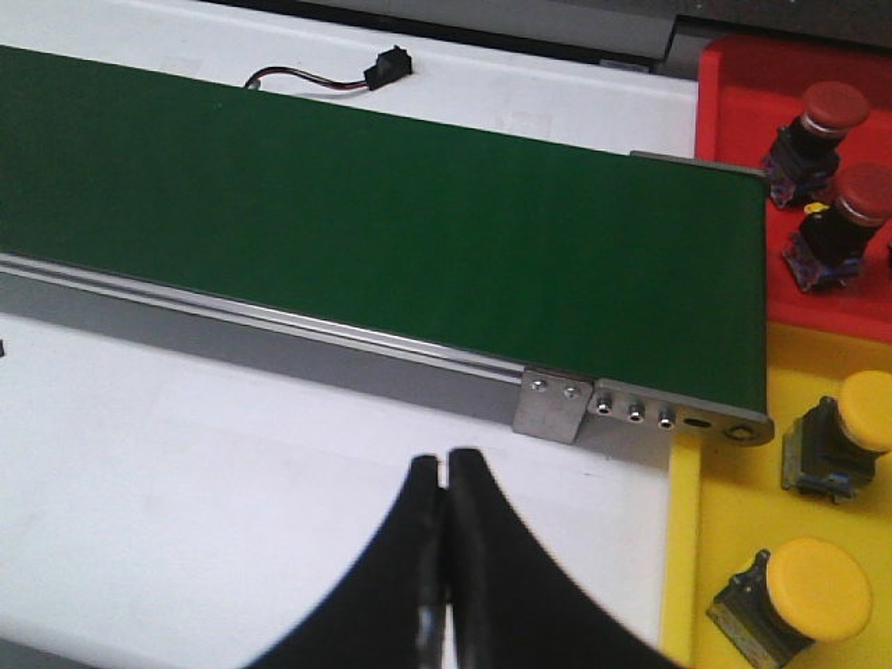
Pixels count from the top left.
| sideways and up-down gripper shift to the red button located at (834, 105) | 22 centimetres right, 5 centimetres up |
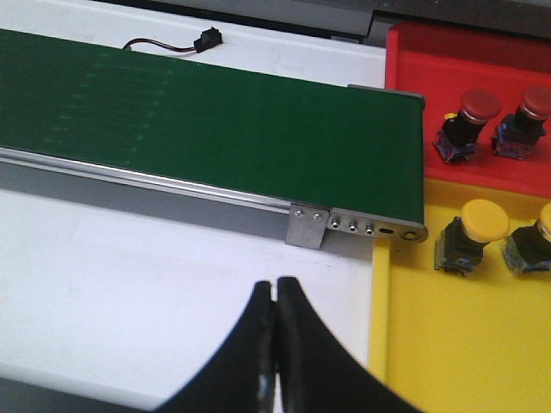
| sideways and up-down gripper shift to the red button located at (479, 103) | 19 centimetres right, 1 centimetre up |
